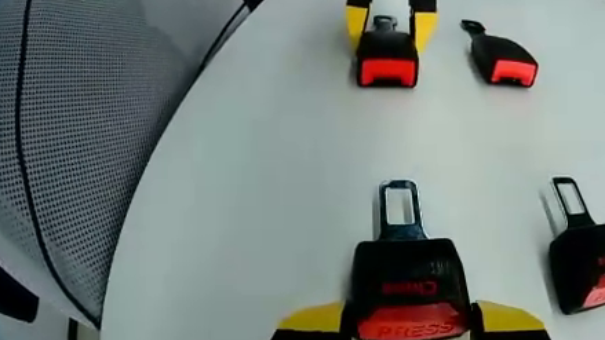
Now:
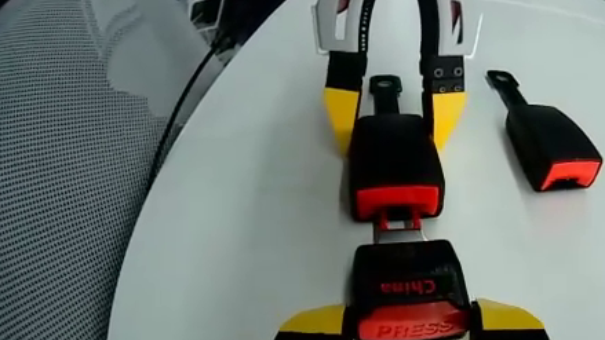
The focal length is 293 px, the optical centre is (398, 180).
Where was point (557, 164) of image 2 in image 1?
[501, 61]
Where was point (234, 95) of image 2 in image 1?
[263, 27]
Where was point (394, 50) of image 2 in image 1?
[392, 0]
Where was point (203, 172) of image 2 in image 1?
[242, 69]
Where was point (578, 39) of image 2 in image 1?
[549, 11]
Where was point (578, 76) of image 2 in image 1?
[540, 32]
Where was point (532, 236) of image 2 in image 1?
[484, 107]
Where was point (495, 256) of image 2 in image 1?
[455, 112]
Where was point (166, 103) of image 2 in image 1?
[206, 29]
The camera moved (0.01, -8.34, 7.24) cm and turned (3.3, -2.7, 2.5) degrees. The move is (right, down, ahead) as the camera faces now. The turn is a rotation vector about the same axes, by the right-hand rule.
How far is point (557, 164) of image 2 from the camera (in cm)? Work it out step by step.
Match in image 1: (501, 61)
Lens distortion: too large to triangulate
Depth by eye ~ 15.9 cm
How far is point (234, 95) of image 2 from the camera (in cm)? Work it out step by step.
Match in image 1: (263, 27)
Lens distortion: too large to triangulate
Depth by eye ~ 25.4 cm
